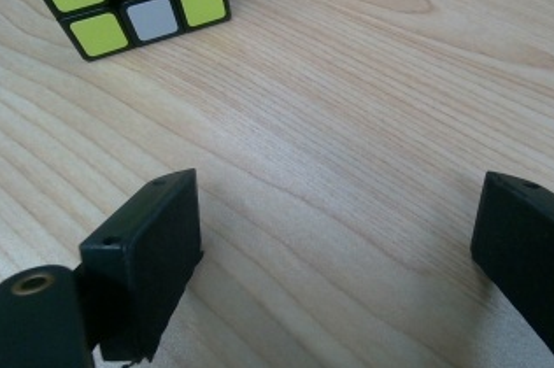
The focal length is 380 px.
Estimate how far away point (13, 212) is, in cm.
10.9
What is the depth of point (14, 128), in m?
0.122
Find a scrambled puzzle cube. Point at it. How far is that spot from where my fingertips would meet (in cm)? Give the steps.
Where the fingertips would meet: pixel (329, 207), depth ≈ 11.2 cm
Scrambled puzzle cube: pixel (120, 7), depth ≈ 12.3 cm
Ahead = object depth − fingertip depth = 12.3 − 11.2 = 1.1 cm
Right of the fingertips ≈ -6.7 cm
Down from the fingertips ≈ -6.4 cm
Total distance = √(ahead² + right² + down²) = √(1.1² + (-6.7)² + (-6.4)²) = 9.3 cm
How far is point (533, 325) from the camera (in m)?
0.071
